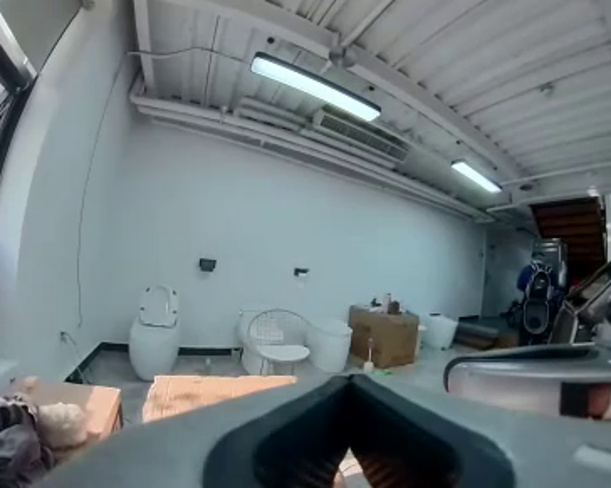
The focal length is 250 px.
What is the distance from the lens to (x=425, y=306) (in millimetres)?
4046

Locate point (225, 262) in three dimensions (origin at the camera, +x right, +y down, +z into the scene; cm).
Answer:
(-90.0, 20.3, 285.3)

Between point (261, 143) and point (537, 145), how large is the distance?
11.303ft

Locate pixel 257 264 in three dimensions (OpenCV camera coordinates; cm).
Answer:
(-56.3, 23.3, 298.6)

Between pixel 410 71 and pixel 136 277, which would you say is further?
pixel 136 277

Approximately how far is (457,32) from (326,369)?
3282 millimetres

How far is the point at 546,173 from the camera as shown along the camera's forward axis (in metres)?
2.647

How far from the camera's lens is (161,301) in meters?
2.291

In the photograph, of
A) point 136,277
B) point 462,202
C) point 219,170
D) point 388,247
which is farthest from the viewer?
point 462,202

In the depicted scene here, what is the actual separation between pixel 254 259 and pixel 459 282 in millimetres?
4017

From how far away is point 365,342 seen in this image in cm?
300.3

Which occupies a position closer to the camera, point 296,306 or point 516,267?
point 296,306

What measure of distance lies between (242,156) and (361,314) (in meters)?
2.486

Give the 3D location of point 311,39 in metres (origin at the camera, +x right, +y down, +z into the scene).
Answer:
(-0.008, -1.468, 1.559)

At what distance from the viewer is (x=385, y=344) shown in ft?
9.077

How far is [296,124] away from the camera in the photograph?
9.132 feet

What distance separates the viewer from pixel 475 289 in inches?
186.11

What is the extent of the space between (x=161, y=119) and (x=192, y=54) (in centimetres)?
84.2

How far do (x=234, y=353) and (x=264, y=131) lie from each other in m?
2.446

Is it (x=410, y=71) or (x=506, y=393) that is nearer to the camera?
(x=506, y=393)

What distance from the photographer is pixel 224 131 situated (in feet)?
9.249

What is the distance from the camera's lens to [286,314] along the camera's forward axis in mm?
3001

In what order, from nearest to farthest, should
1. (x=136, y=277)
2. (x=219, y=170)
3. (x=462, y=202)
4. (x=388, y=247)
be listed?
(x=136, y=277) < (x=219, y=170) < (x=388, y=247) < (x=462, y=202)
